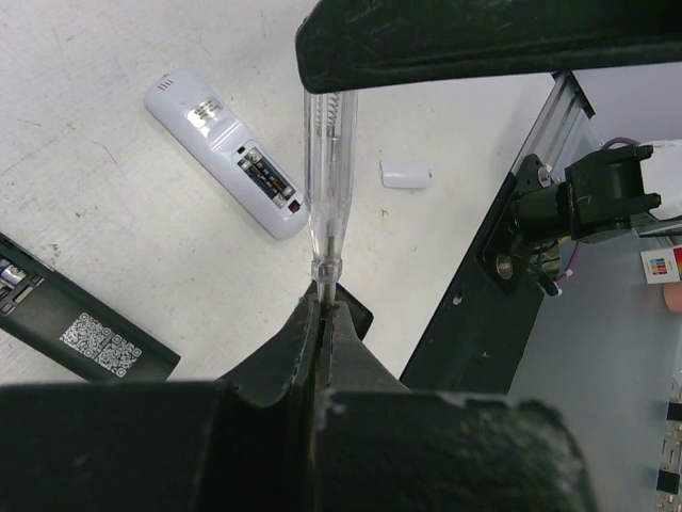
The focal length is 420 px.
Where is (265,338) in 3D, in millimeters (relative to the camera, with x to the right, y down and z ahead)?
(-54, 58, 312)

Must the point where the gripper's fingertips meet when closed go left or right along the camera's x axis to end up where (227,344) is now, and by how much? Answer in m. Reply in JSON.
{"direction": "left", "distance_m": 0.073}

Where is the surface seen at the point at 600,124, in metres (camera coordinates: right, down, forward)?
(0.434, -0.226, 0.688)

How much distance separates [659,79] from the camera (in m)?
0.602

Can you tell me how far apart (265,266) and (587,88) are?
24.90 inches

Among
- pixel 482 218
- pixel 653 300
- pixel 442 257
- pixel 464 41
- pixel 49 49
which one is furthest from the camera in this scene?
pixel 653 300

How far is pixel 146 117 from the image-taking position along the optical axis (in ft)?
0.943

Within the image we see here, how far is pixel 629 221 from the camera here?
0.391 meters

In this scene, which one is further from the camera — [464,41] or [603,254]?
[603,254]

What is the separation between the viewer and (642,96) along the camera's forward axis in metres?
0.628

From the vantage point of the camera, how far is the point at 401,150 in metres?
0.421

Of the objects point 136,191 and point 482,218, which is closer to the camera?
point 136,191

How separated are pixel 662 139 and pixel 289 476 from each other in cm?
81.4

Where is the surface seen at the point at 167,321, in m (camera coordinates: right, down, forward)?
(-0.113, 0.040, 0.275)

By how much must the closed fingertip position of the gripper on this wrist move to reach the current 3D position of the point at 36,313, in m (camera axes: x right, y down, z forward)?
(-0.160, 0.011, 0.076)

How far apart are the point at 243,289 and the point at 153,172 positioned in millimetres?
102

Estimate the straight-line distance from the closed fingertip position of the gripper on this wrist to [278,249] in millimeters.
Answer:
186

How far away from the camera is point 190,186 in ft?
0.974

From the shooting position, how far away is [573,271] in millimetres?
575

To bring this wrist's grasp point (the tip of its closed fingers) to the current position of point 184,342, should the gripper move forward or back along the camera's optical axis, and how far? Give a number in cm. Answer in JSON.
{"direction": "forward", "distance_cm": 13.0}

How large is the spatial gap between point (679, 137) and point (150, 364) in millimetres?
785

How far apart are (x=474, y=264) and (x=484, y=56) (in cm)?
39.6

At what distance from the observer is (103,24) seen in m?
0.281

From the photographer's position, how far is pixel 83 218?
25.7 cm

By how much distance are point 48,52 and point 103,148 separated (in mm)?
65

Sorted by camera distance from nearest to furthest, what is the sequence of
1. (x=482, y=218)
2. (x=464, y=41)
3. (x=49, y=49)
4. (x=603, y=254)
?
1. (x=464, y=41)
2. (x=49, y=49)
3. (x=482, y=218)
4. (x=603, y=254)

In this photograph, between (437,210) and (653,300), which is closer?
(437,210)
